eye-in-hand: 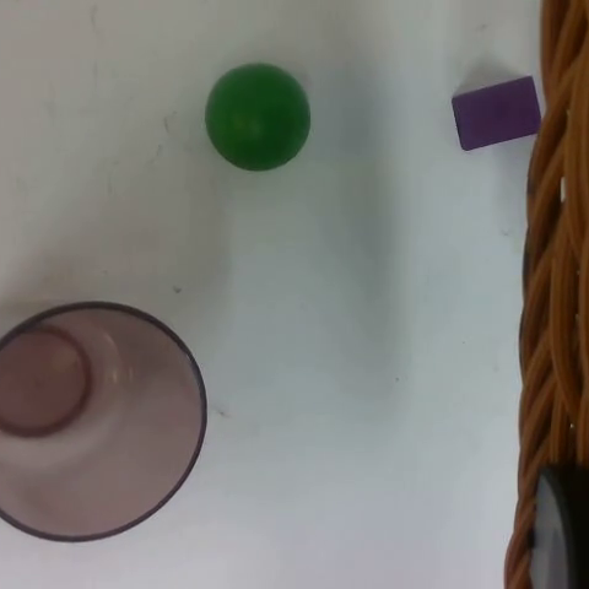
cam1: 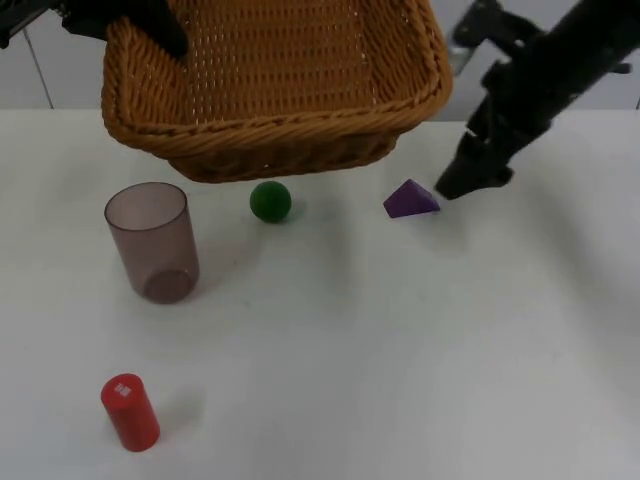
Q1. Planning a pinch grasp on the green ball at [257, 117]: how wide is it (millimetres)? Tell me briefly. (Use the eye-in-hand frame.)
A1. I'd estimate 44mm.

